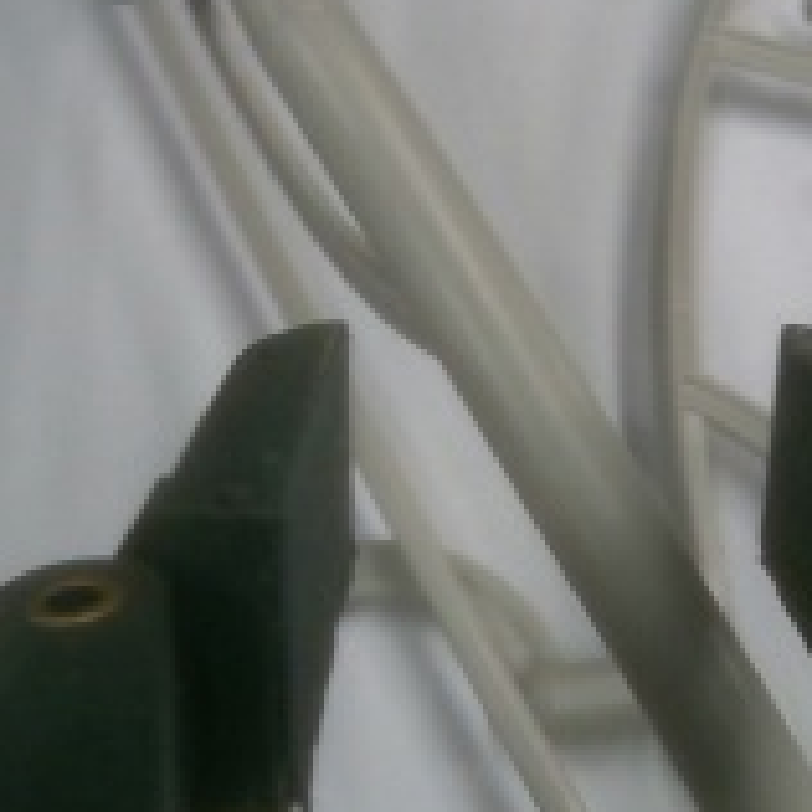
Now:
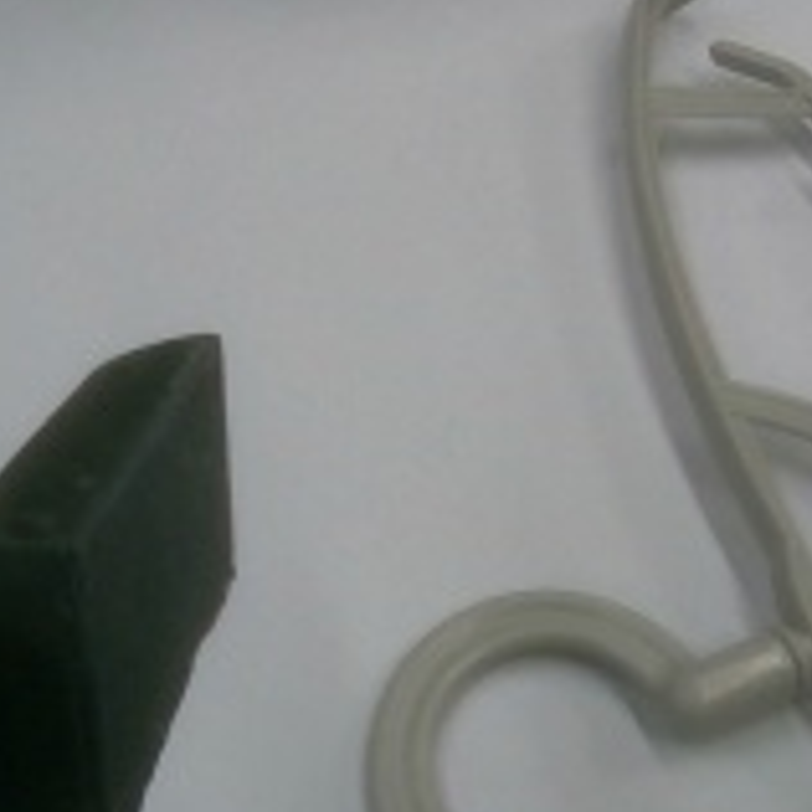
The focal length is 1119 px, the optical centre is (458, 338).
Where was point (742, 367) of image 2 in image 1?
[717, 360]
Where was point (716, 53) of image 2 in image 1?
[810, 7]
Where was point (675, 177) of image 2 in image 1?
[720, 132]
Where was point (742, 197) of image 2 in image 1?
[786, 173]
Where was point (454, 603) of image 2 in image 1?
hidden
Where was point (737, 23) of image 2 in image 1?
out of view
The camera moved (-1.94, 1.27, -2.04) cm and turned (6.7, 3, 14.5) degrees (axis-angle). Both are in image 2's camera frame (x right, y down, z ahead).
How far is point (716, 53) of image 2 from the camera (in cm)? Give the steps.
Match in image 1: (810, 7)
Lens distortion: small
With the camera's turn undone = (810, 7) rotated by (-6.7, -3, -14.5) degrees = (664, 81)
Disparity in x = 664 − 716 = -52 px
Pixels from centre = 664 − 458 = 206 px
Depth = (focal length × move right − pixels from centre × move ahead) ÷ disparity = (1119 × (-1.94) − 206 × (-2.04)) ÷ (-52) = (-2170.86 − (-420.24)) ÷ (-52) = -1750.62 ÷ (-52) = 33.7 cm
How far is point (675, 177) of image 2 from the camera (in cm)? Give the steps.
Match in image 1: (720, 132)
Lens distortion: small
With the camera's turn undone = (720, 132) rotated by (-6.7, -3, -14.5) degrees = (614, 215)
Disparity in x = 614 − 675 = -61 px
Pixels from centre = 614 − 458 = 156 px
Depth = (focal length × move right − pixels from centre × move ahead) ÷ disparity = (1119 × (-1.94) − 156 × (-2.04)) ÷ (-61) = (-2170.86 − (-318.24)) ÷ (-61) = -1852.62 ÷ (-61) = 30.4 cm
